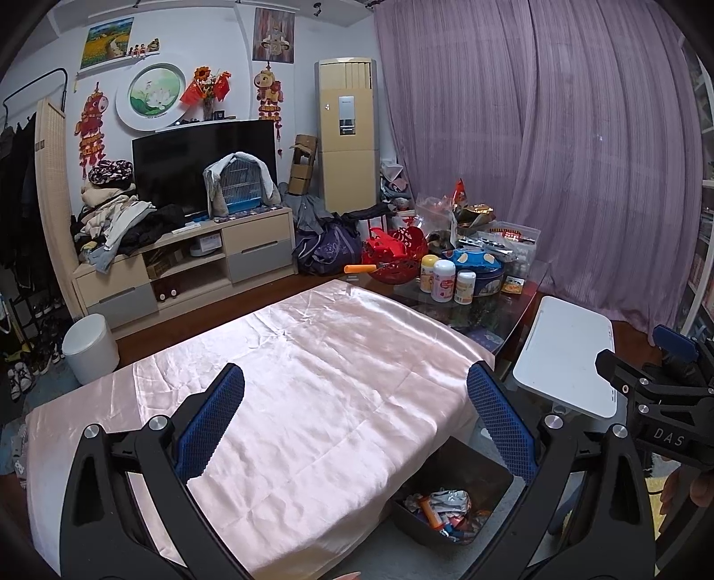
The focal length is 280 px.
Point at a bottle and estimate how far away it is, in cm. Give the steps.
Pixel: (445, 271)
Edge pixels: (441, 302), (445, 259)
Apparent span = sqrt((445 - 441)^2 + (302 - 259)^2) = 43 px
True span: about 11.3 cm
Distance = focal length * true span / apparent span = 280 * 11.3 / 43 = 73.6 cm
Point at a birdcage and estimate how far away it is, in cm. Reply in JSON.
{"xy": [241, 184], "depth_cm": 157.3}
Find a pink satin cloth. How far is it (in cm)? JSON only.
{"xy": [355, 383], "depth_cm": 45.9}
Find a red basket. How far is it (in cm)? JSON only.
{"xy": [400, 271], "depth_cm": 74.8}
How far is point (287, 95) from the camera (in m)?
1.850
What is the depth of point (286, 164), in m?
2.043
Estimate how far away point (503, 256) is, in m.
0.722
